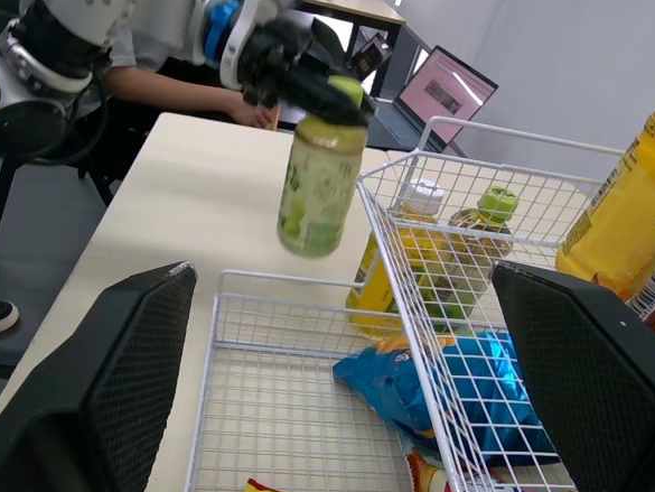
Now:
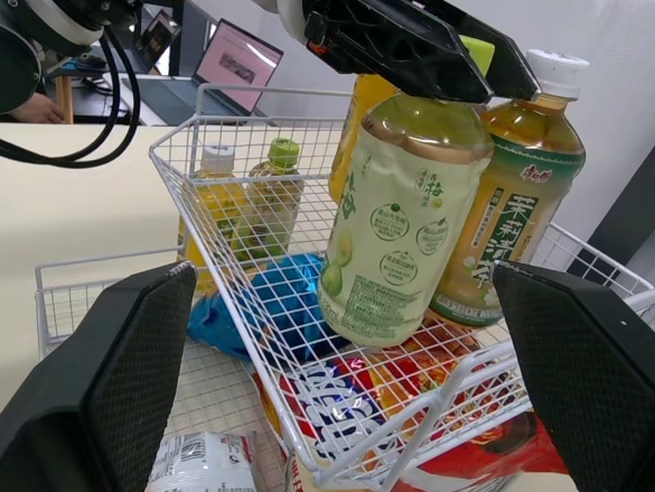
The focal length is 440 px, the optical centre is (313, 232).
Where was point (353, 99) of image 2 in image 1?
[626, 160]
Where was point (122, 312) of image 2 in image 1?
on the gripper
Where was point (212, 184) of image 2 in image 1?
[414, 227]
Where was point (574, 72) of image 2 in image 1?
out of view
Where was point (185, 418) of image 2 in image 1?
[323, 482]
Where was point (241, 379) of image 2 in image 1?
[391, 452]
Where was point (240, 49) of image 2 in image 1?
[449, 78]
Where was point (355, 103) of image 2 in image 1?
[630, 166]
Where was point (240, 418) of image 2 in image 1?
out of view
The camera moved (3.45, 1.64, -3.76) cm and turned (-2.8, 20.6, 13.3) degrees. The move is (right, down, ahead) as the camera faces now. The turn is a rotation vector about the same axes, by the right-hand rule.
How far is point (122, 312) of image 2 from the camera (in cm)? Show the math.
In image 1: it moves with the camera, so can't triangulate
Estimated depth ~ 7.0 cm
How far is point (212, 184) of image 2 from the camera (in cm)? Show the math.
In image 1: (414, 227)
Lens distortion: small
Without the rotation = (414, 227) rotated by (2.8, -20.6, -13.3) degrees = (249, 201)
Disparity in x = 249 - 212 = 37 px
Pixels from centre = 249 - 313 = -64 px
Depth = (focal length * move right - pixels from centre * move ahead) / disparity = (440 * 3.45 - (-64) * (-3.76)) / 37 = (1518 - 240.64) / 37 = 1277.36 / 37 = 34.5 cm
